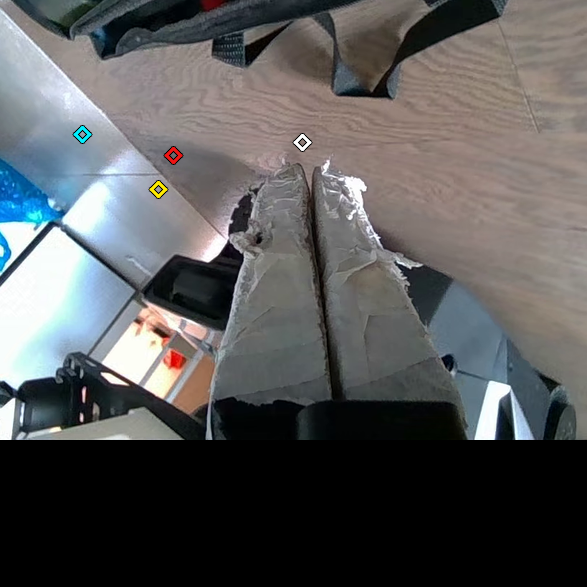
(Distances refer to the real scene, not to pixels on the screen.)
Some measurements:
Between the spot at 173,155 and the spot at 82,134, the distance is 327mm.
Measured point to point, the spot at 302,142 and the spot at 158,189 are 570mm apart.
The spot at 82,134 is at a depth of 1027mm.
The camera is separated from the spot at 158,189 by 1058mm.
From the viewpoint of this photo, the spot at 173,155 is 847mm away.
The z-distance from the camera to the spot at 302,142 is 592mm.
